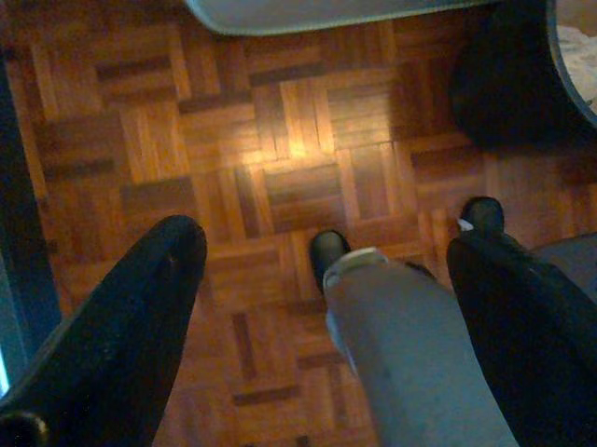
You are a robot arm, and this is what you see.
Judging by depth only, is the surface at (182, 253) nearer to the viewer than the surface at (206, 410)? (Y/N) Y.
How far away does the surface at (137, 68) sit from the point where this was shot? ~59.5 cm.
What's the depth of the surface at (308, 170) in this frame? ~62.0 cm.
The surface at (284, 69) is less than 40 cm from camera, true? (Y/N) N.
Give the depth of the surface at (159, 145) relative to the camera. ~61.1 cm.
Range to the surface at (406, 154)? ~61.7 cm.
